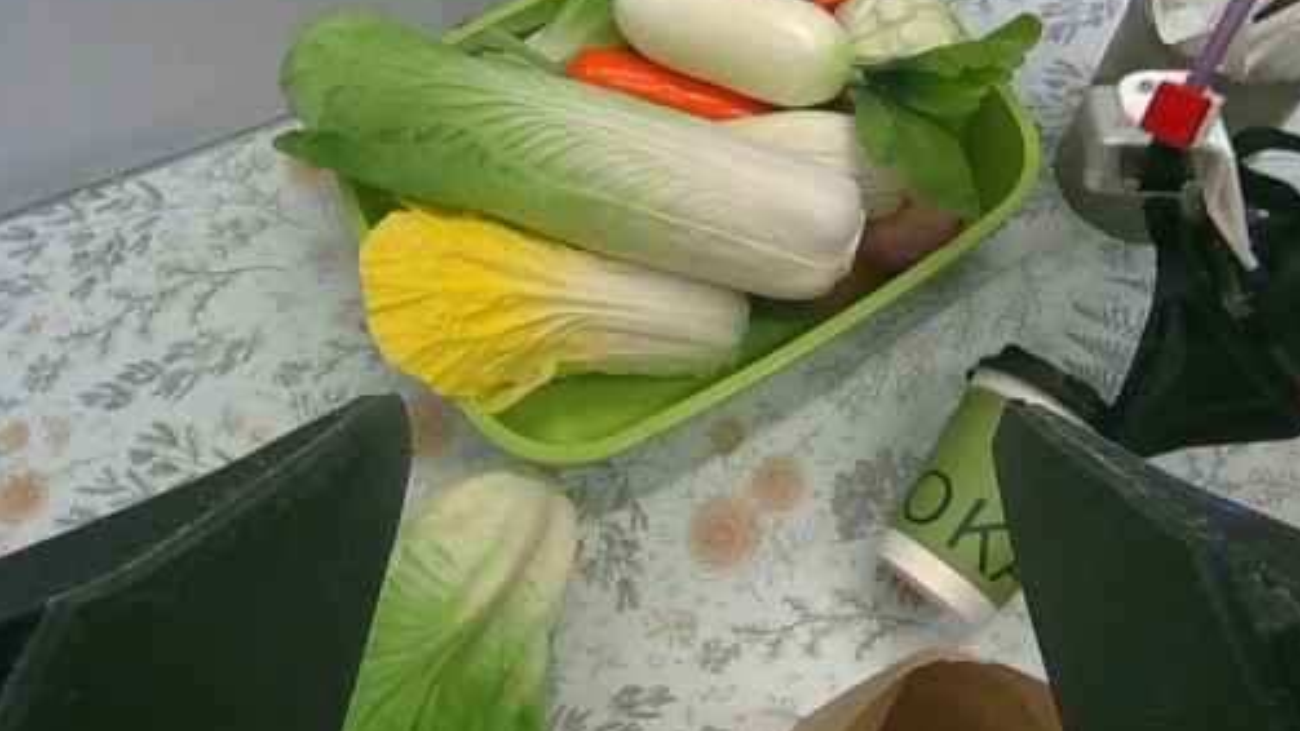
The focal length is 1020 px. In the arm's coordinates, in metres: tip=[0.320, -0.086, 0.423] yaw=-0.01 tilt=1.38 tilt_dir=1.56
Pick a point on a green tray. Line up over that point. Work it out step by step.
Green tray: pixel (585, 419)
Going straight down, the gripper lands at: (701, 729)
Offset right in the image ≈ -0.066 m
Offset up in the image ≈ 0.156 m
Image right, in the arm's axes = (cos(yaw), sin(yaw)) = (cos(-0.01), sin(-0.01)) = (1.000, -0.010)
Image up, in the arm's axes = (-sin(yaw), cos(yaw)) = (0.010, 1.000)
Move = offset right × image right + offset up × image up = -0.066 × (1.000, -0.010) + 0.156 × (0.010, 1.000) = (-0.064, 0.157) m
New position = tip + move = (0.320, -0.086) + (-0.064, 0.157) = (0.256, 0.071) m
Distance to move = √((-0.064)² + 0.157²) = 0.170 m
Already lined up (within 0.02 m)? 0.170 ≥ 0.02, so no
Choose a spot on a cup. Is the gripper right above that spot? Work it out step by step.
Cup: pixel (947, 538)
Going straight down, the gripper lands at: (701, 729)
Offset right in the image ≈ 0.112 m
Offset up in the image ≈ 0.073 m
Image right, in the arm's axes = (cos(yaw), sin(yaw)) = (cos(-0.01), sin(-0.01)) = (1.000, -0.010)
Image up, in the arm's axes = (-sin(yaw), cos(yaw)) = (0.010, 1.000)
Move = offset right × image right + offset up × image up = 0.112 × (1.000, -0.010) + 0.073 × (0.010, 1.000) = (0.113, 0.072) m
New position = tip + move = (0.320, -0.086) + (0.113, 0.072) = (0.433, -0.014) m
Distance to move = √(0.113² + 0.072²) = 0.134 m
Lined up (within 0.02 m)? 0.134 ≥ 0.02, so no
